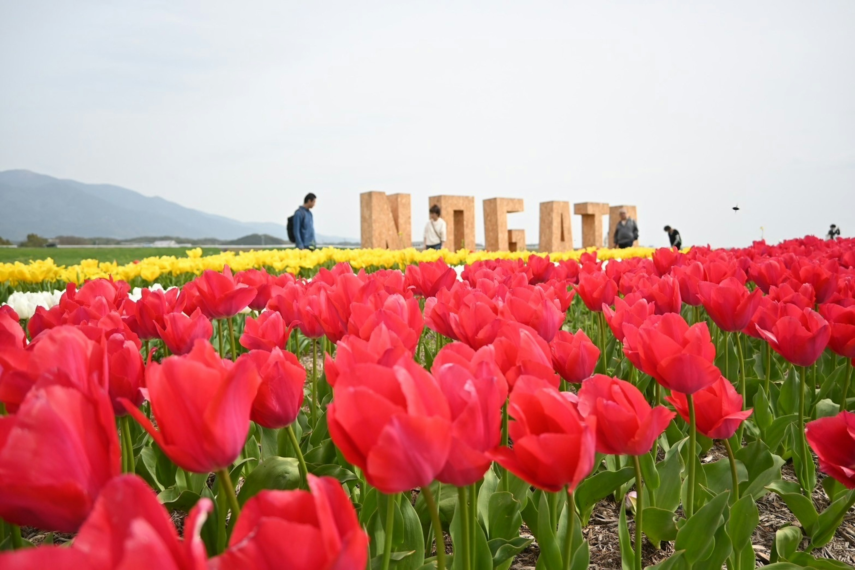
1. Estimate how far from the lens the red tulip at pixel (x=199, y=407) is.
Roughly 439 millimeters.
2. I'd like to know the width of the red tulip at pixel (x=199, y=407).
Roughly 69 millimeters.
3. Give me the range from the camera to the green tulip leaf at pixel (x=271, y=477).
Roughly 615 millimeters.
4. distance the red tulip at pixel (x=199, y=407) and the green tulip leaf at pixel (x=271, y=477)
Roughly 192 millimeters.
